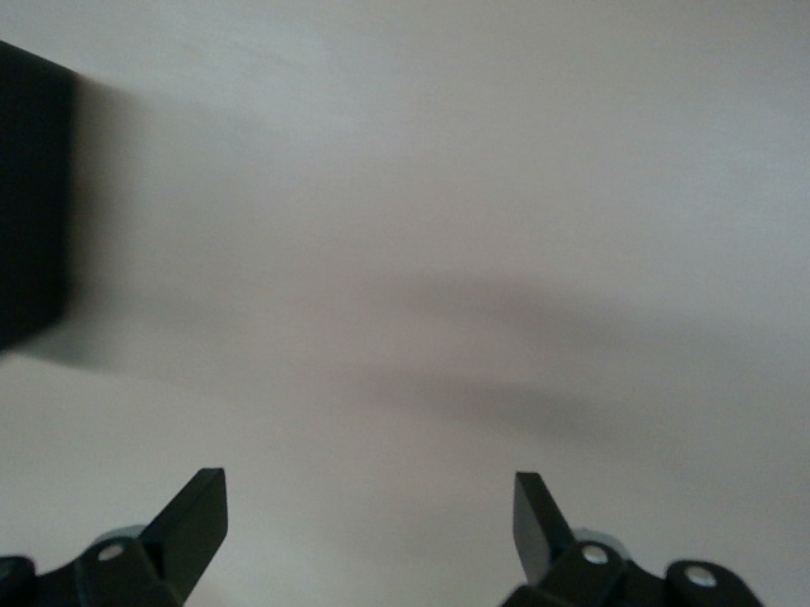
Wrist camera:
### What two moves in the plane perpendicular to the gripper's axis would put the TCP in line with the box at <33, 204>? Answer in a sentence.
The gripper should go 27.6 centimeters to the left and 11.3 centimeters up.

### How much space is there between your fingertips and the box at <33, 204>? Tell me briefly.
Close to 37.4 centimeters.

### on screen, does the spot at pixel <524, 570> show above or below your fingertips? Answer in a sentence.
In the picture, the spot at pixel <524, 570> is below the fingertips.

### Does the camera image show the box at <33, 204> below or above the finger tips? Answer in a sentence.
The box at <33, 204> appears above the finger tips in the camera image.

